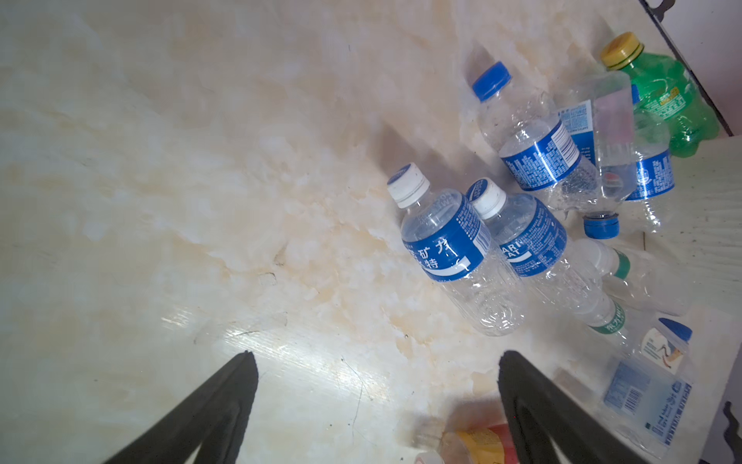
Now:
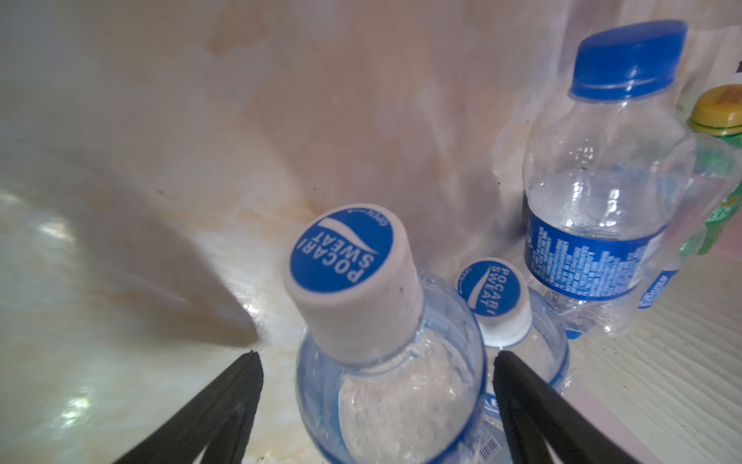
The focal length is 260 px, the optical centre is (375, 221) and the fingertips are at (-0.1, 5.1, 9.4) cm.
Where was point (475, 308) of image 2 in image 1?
[472, 199]
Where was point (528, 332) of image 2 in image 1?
[504, 204]
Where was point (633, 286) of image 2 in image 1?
[573, 164]
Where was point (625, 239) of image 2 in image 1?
[537, 142]
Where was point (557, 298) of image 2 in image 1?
[540, 193]
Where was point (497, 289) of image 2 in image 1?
[479, 188]
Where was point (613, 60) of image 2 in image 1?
[482, 84]
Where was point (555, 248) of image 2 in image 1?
[516, 166]
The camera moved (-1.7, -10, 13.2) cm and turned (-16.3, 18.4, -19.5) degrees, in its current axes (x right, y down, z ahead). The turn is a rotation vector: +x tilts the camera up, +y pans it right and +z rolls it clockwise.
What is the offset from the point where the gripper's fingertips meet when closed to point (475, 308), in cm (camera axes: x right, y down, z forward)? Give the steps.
Match in image 1: (472, 199)
Lens distortion: small
With the camera's turn undone = (472, 199) rotated by (16.3, -18.4, 19.5) degrees = (402, 146)
Disparity in y = 146 − 308 = -162 px
Pixels from centre = 146 − 221 = -75 px
Depth = (focal length × move down − pixels from centre × move ahead) ÷ disparity = (260 × (-10) − (-75) × 13.2) ÷ (-162) = (-2600 − (-990)) ÷ (-162) = -1610 ÷ (-162) = 9.9 cm
Right of the camera ≈ 3.8 cm
Down from the camera ≈ 3.1 cm
From the fingertips = (right, down, depth) − fingertips = (3.8, 3.1, 9.9) − (-0.1, 5.1, 9.4) = (3.9, -2.0, 0.5) cm
Between the fingers? maybe
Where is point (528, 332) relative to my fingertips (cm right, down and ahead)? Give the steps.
Match in image 1: (504, 204)
Lens distortion: small
With the camera's turn undone = (504, 204) rotated by (16.3, -18.4, 19.5) degrees = (426, 162)
Disparity in y = 162 − 332 = -170 px
Pixels from centre = 162 − 221 = -59 px
Depth = (focal length × move down − pixels from centre × move ahead) ÷ disparity = (260 × (-10) − (-59) × 13.2) ÷ (-170) = (-2600 − (-778.8)) ÷ (-170) = -1821.2 ÷ (-170) = 10.7 cm
Right of the camera ≈ 6.3 cm
Down from the camera ≈ 4.3 cm
From the fingertips = (right, down, depth) − fingertips = (6.3, 4.3, 10.7) − (-0.1, 5.1, 9.4) = (6.4, -0.8, 1.3) cm
Between the fingers? no
